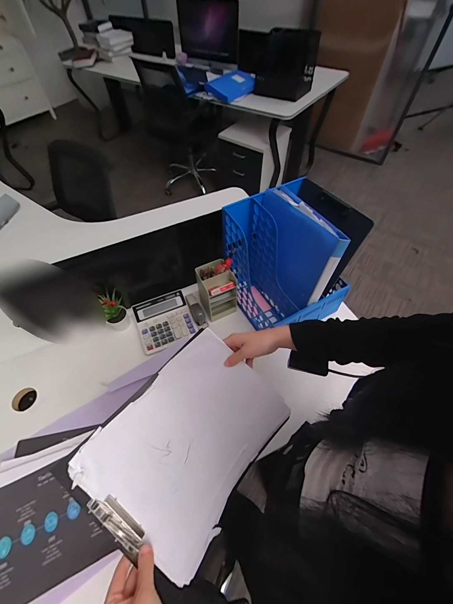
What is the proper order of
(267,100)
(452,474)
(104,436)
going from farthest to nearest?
(267,100), (104,436), (452,474)

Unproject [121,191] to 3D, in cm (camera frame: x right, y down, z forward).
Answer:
(-86.3, -90.4, 217.9)

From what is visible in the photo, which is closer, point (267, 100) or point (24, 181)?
point (267, 100)

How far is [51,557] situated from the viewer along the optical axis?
1.639 feet

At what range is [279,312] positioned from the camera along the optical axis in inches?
31.49

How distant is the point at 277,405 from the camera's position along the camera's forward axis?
48.0 centimetres

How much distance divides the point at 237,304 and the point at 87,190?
0.881m

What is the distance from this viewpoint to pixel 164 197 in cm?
227.2

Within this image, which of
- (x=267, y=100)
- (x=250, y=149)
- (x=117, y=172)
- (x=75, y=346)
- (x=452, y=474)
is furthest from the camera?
(x=117, y=172)

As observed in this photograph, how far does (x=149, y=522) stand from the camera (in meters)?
0.366

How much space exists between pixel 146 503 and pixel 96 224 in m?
0.964

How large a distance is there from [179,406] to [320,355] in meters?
0.261

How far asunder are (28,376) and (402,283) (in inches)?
78.71

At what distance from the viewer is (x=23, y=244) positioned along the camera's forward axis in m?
0.996

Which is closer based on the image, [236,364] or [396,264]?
[236,364]

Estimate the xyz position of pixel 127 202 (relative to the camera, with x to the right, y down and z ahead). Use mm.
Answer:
(-822, -826, 2208)

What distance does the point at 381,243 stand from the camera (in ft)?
6.491

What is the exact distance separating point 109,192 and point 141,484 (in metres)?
1.066

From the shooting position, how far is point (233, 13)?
1643mm

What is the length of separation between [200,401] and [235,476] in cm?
13.2

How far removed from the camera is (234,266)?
0.729m

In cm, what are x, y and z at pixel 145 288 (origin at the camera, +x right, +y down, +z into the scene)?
(-25.4, -4.1, 83.6)

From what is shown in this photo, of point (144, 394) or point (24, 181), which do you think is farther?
point (24, 181)
